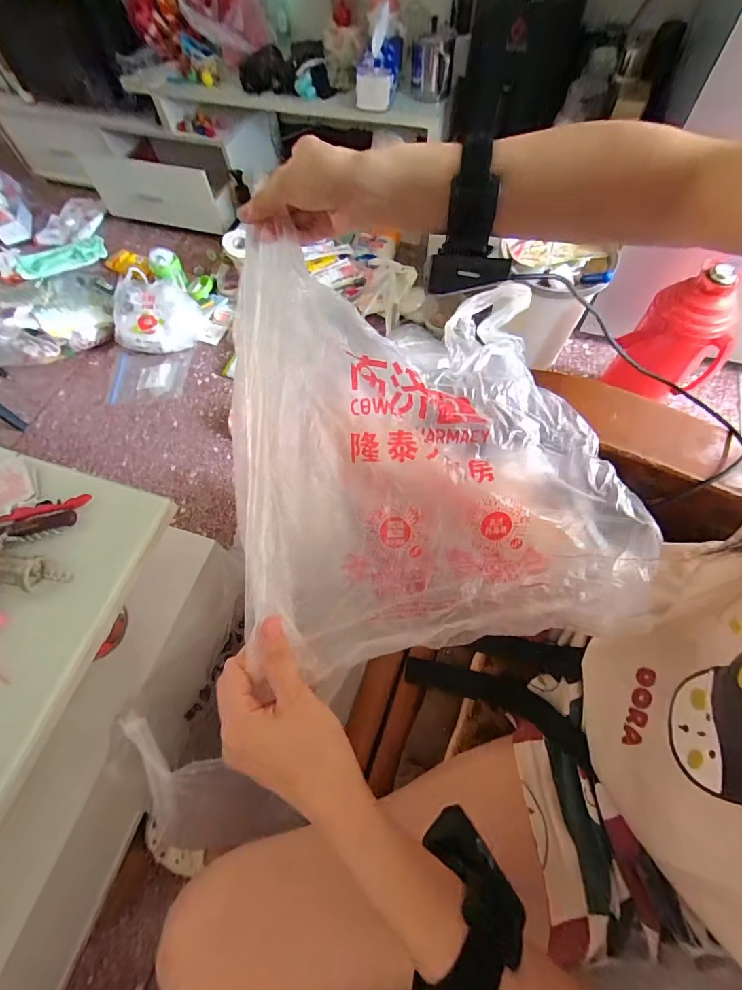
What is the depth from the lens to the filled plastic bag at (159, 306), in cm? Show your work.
Edges: (113, 320), (205, 320)
Actual size across the view ≈ 27.0 cm
Size in the image = 205 − 113 = 92 px
Focal length ≈ 410 px
Distance = focal length × actual size / size in the image = 410 × 27.0 / 92 = 120.3 cm
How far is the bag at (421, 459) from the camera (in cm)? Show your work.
Edges: (298, 245), (301, 663)
Actual size across the view ≈ 35.7 cm
Size in the image = √((301 − 298)² + (663 − 245)²) = 418 px
Distance = focal length × actual size / size in the image = 410 × 35.7 / 418 = 35.0 cm
